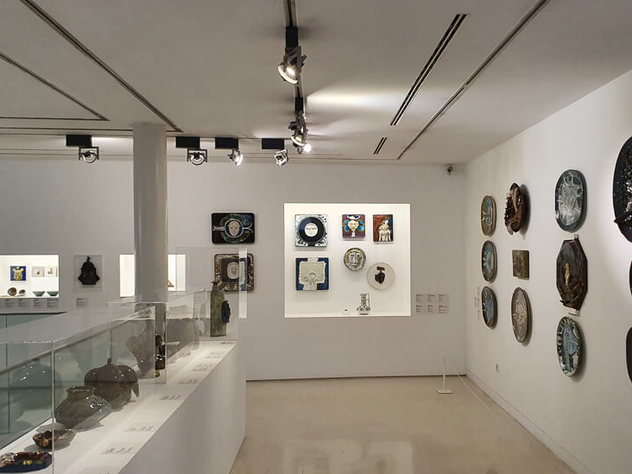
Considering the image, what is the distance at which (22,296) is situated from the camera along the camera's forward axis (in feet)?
24.6

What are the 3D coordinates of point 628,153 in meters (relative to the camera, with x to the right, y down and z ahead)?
(1.95, -0.52, 3.54)

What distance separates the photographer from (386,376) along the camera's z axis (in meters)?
7.80

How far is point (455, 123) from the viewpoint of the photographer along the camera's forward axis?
17.2ft

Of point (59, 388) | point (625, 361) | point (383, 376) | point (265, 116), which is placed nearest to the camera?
point (59, 388)

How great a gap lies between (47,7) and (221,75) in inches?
48.4

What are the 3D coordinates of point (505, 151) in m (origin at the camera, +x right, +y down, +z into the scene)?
(2.02, -0.91, 6.14)

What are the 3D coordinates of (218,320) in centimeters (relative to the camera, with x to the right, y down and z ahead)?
(-86, 74, 519)

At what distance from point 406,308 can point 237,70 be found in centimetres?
515

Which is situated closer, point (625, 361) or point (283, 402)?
point (625, 361)

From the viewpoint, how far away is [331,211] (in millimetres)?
8327

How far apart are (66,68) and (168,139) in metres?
2.56

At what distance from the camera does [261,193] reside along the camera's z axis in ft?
25.6

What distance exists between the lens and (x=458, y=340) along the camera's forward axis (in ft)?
25.8

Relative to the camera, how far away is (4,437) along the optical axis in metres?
2.02

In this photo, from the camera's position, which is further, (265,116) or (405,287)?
(405,287)

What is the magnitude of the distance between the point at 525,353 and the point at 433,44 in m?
3.49

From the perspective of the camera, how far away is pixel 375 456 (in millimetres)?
4850

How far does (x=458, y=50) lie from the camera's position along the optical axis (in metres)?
3.28

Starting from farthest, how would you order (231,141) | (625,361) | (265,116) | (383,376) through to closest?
(383,376)
(231,141)
(265,116)
(625,361)

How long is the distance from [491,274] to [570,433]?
93.6 inches

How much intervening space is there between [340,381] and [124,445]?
542 cm

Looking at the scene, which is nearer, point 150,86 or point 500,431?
point 150,86
